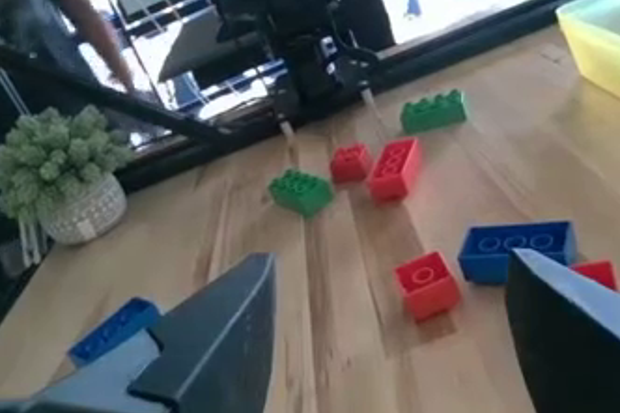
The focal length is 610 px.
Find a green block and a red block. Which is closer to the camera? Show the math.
Green block: pixel (301, 191), depth ≈ 54.8 cm
Red block: pixel (430, 292), depth ≈ 35.9 cm
Compare the depths: 35.9 < 54.8
Closer: red block
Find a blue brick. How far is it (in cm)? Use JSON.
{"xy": [546, 236], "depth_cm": 35.9}
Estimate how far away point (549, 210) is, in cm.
41.7
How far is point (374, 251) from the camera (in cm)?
45.3
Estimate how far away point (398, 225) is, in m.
0.473
